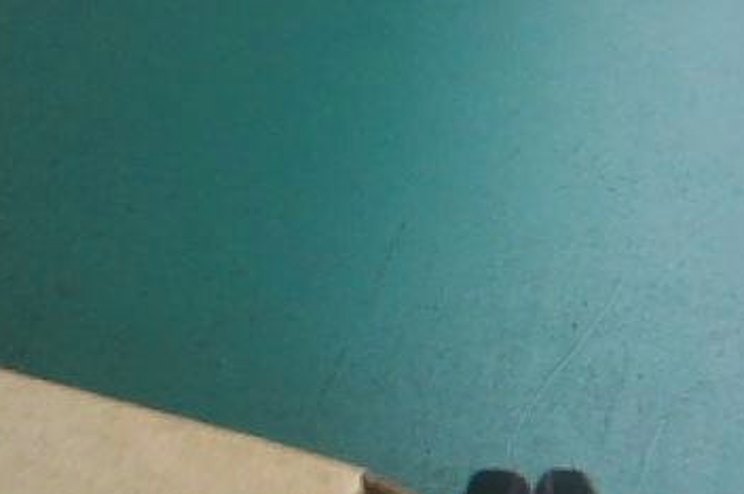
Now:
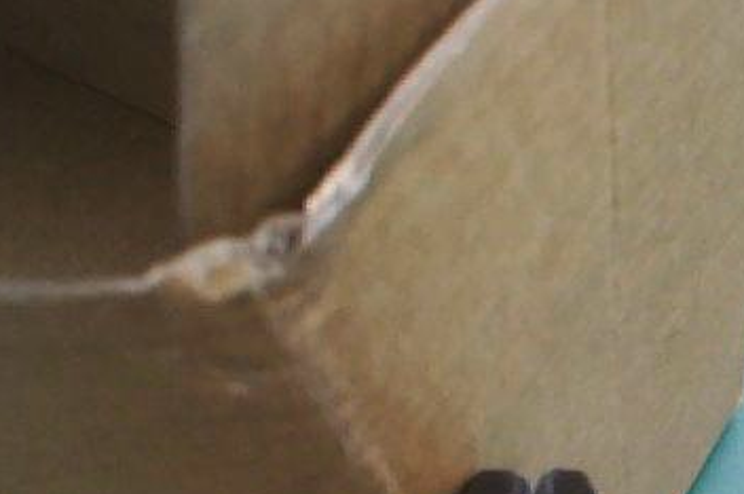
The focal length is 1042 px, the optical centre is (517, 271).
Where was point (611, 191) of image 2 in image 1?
out of view
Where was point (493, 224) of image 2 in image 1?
out of view
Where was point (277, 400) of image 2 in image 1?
out of view
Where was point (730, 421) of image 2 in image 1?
out of view
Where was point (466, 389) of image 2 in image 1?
out of view
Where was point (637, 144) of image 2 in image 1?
out of view
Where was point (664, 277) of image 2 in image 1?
out of view
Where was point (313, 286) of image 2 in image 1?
out of view
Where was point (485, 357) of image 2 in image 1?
out of view
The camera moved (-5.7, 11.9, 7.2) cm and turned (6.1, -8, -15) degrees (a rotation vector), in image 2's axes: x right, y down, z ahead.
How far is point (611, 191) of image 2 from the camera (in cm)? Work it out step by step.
Same point in image 1: out of view, so can't triangulate
Depth ≈ 13.2 cm
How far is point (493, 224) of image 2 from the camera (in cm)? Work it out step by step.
Same point in image 1: out of view, so can't triangulate
Depth ≈ 10.7 cm
